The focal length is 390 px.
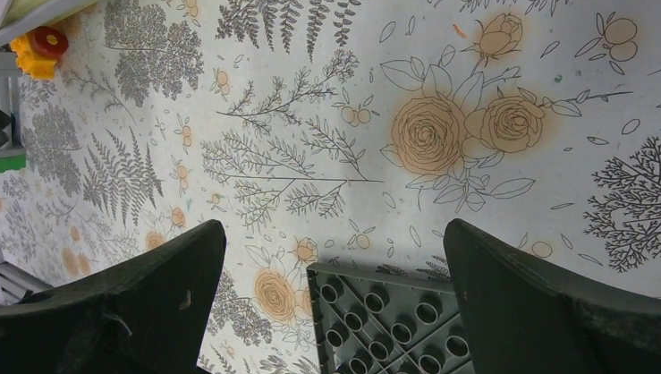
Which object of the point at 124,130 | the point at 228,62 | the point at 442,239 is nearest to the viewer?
the point at 442,239

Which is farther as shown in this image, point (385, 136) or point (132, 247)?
point (132, 247)

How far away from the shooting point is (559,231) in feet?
0.574

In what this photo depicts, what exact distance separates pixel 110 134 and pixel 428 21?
0.320m

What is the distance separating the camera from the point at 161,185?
0.344 metres

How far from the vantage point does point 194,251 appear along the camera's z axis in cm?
11.9

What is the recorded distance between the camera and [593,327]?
6.3cm

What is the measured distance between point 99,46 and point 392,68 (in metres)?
0.291

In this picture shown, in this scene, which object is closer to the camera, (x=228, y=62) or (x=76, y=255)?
(x=228, y=62)

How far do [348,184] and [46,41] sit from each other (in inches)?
13.24

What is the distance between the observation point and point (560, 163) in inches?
6.63

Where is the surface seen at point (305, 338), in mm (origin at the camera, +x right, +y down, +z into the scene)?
(-18, 111, 286)

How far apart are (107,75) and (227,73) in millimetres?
158

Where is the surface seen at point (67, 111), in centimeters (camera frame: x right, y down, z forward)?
(-27.9, -8.0, 41.0)

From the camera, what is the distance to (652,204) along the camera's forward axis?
154 millimetres

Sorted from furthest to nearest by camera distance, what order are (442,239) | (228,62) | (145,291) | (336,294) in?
(228,62), (336,294), (442,239), (145,291)

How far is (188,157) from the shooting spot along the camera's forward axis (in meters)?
0.313

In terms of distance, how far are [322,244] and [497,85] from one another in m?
0.143

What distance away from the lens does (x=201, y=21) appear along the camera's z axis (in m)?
0.270

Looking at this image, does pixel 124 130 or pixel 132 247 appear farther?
pixel 132 247

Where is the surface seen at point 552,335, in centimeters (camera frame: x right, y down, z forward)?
(4.4, 2.9, 7.5)

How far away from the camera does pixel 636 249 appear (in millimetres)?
160

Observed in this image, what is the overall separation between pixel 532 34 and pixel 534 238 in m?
0.093
